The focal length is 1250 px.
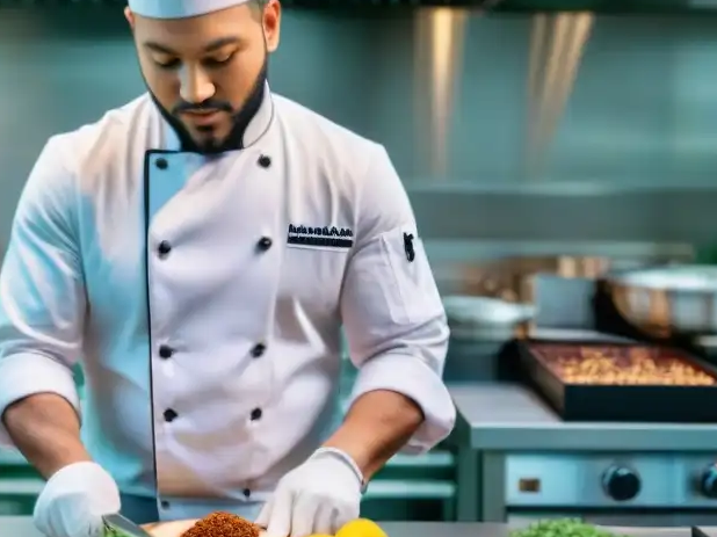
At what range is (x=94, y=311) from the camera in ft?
7.40

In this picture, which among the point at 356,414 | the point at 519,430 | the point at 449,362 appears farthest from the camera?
the point at 449,362

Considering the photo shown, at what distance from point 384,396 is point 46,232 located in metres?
0.66

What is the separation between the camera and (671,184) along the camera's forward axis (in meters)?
4.32

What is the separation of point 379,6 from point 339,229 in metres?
2.11

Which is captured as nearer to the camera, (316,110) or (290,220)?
(290,220)

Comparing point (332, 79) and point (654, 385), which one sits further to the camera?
point (332, 79)

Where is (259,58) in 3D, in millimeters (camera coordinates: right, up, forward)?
(-166, 353, 2093)

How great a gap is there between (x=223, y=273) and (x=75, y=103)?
2156 mm

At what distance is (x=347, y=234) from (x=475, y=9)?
2.14 metres

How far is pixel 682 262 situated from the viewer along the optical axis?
4.32m

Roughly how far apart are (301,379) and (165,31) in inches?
27.5

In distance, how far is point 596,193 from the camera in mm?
4305

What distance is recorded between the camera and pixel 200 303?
2.22 m

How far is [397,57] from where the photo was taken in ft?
13.9

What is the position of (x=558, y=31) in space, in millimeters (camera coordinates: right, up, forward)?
(669, 794, 4250)

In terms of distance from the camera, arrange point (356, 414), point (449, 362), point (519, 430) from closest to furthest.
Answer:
1. point (356, 414)
2. point (519, 430)
3. point (449, 362)

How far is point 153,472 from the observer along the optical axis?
2.26 m

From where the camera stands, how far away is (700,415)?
3.30m

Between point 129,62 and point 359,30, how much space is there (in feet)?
2.57

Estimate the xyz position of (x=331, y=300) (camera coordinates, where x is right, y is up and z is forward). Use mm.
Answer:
(-50, -60, 2302)

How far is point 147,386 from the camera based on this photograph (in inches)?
87.7

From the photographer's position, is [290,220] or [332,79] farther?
[332,79]
